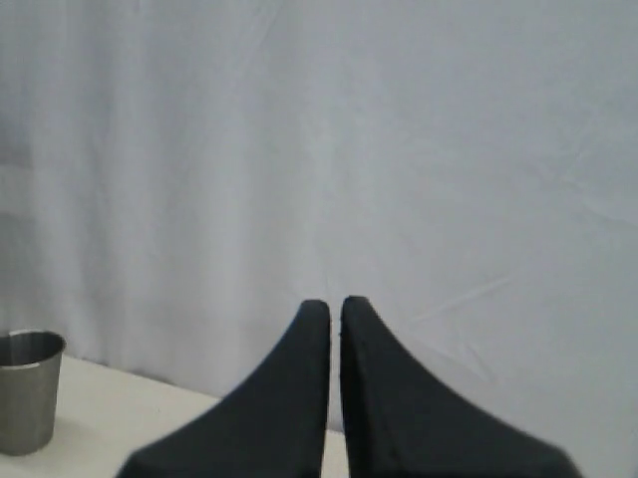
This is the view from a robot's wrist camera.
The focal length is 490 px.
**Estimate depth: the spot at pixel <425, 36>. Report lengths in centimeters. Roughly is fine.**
The z-distance from the camera to the spot at pixel <425, 36> is 59 cm.

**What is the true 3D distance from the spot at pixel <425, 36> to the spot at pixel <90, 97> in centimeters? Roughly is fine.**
From the spot at pixel <425, 36> to the spot at pixel <90, 97> it is 48 cm.

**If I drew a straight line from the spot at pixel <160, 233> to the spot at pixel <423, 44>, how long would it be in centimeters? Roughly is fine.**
The direct distance between the spot at pixel <160, 233> and the spot at pixel <423, 44> works out to 45 cm.

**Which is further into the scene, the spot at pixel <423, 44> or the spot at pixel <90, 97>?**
When the spot at pixel <423, 44> and the spot at pixel <90, 97> are compared by camera distance, the farther is the spot at pixel <90, 97>.

